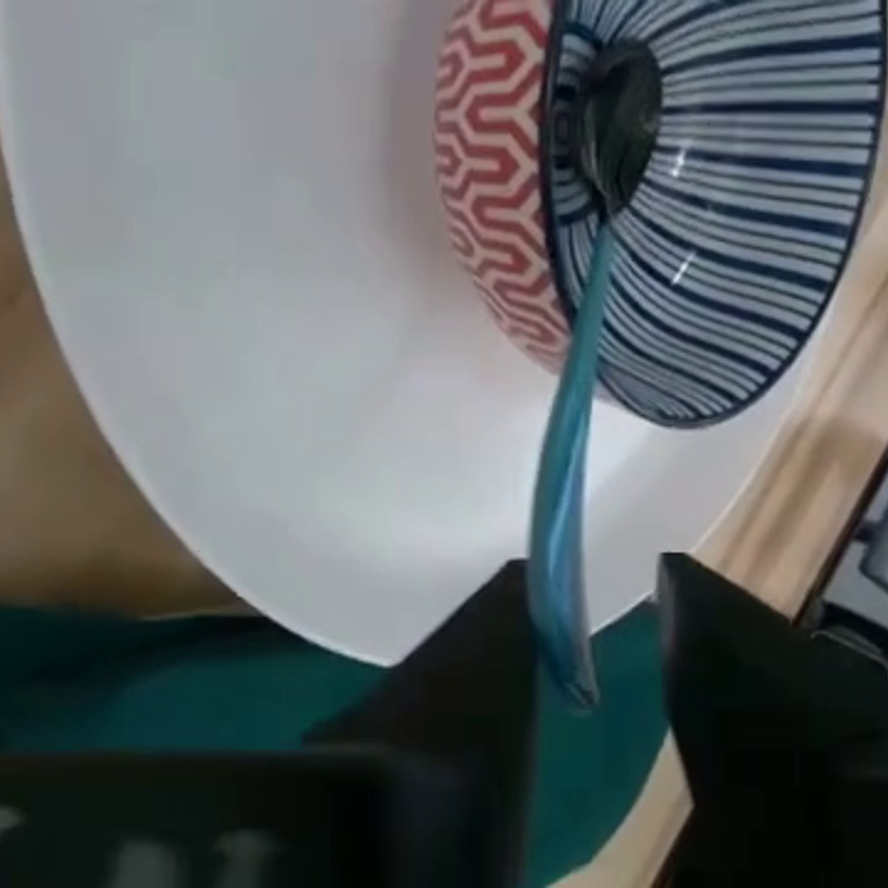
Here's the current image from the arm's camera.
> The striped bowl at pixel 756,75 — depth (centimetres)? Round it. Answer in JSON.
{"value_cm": 20}
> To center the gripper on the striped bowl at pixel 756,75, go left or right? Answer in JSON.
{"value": "right"}
